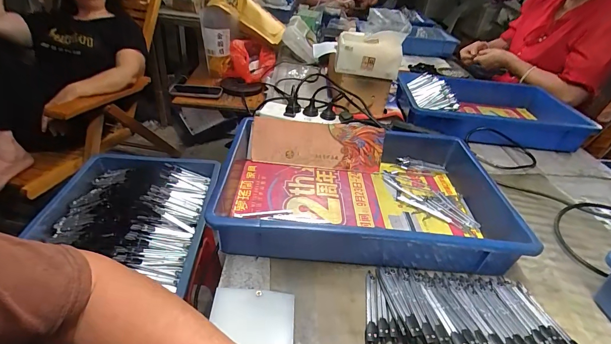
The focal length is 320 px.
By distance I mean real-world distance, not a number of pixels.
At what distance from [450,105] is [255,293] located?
0.581m

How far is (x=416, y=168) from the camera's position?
0.625 metres

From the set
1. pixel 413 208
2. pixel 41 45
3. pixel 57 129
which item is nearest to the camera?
pixel 413 208

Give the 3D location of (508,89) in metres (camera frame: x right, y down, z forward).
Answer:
(0.567, -0.230, 0.894)

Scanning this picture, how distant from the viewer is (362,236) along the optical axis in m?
0.395

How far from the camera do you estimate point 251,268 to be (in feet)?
1.360

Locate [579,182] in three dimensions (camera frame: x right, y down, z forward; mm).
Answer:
(558, 21, 651)

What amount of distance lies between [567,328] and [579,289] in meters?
0.084

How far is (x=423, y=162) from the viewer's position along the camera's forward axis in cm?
62.6

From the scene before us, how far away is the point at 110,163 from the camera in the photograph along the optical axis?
0.689 metres

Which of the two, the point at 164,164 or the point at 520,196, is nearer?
the point at 520,196

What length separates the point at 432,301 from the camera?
0.384m

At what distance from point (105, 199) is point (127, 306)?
385 millimetres

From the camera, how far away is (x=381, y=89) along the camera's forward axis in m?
0.786

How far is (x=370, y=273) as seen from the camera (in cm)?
42.6

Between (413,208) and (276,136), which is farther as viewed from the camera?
(276,136)

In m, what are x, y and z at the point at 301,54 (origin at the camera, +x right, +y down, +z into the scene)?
(-0.015, -0.402, 1.096)

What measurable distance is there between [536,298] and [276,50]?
1007 millimetres

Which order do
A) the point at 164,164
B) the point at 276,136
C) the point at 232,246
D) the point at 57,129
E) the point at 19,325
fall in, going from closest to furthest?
the point at 19,325 < the point at 232,246 < the point at 276,136 < the point at 164,164 < the point at 57,129

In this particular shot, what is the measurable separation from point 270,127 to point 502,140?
1.773 feet

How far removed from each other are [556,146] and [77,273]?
90.7 cm

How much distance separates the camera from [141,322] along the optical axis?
10.40 inches

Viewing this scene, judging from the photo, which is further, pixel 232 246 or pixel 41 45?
pixel 41 45
